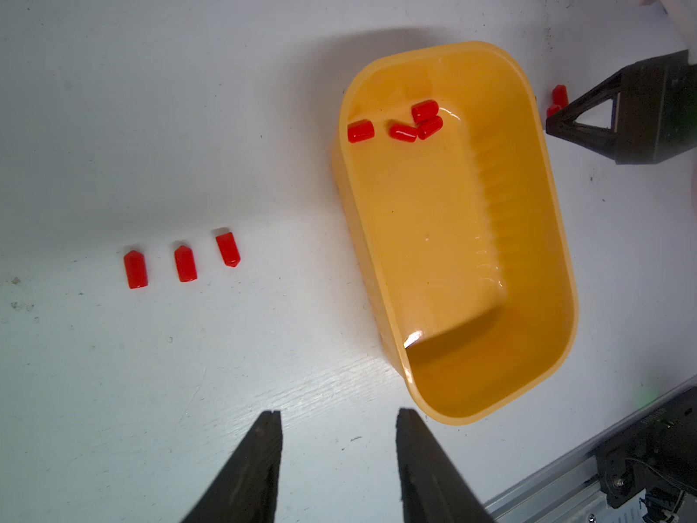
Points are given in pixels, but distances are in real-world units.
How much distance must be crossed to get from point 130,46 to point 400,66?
0.618 feet

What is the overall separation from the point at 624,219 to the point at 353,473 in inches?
15.87

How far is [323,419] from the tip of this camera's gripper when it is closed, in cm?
17.1

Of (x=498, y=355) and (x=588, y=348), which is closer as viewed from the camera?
(x=498, y=355)

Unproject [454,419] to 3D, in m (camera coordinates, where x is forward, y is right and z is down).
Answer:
(0.211, 0.075, 0.105)

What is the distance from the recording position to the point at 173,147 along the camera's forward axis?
0.208 m

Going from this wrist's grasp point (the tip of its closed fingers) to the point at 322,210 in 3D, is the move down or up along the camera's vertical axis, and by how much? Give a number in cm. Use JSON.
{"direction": "up", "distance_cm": 8.9}

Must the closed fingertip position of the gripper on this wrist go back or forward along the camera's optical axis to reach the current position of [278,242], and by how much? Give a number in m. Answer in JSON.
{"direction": "forward", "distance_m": 0.136}

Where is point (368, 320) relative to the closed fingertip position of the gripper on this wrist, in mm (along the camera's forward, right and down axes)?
(162, 19, -2)

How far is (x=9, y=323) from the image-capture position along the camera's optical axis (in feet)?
0.597

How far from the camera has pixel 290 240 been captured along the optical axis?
0.235 m

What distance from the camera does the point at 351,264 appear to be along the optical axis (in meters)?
0.251

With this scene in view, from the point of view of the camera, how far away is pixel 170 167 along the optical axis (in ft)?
0.681

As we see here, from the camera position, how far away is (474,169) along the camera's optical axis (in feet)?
0.929

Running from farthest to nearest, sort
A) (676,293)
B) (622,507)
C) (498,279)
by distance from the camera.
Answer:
(676,293), (622,507), (498,279)

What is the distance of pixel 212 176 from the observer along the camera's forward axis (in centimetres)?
21.6

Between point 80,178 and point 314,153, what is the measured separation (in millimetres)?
162

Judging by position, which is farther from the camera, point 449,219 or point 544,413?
point 544,413

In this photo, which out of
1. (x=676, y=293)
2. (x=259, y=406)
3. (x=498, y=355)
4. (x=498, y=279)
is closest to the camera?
(x=259, y=406)

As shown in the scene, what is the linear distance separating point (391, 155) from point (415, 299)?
4.82 inches

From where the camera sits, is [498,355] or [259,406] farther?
[498,355]

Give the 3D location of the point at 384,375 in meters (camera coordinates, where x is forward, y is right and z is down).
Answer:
(0.264, 0.031, 0.095)

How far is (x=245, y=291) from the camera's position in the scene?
0.225 m

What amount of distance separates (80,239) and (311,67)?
8.13 inches

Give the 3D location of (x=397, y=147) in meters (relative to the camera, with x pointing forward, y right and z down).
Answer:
(0.259, 0.043, -0.094)

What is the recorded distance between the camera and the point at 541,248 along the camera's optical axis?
0.839ft
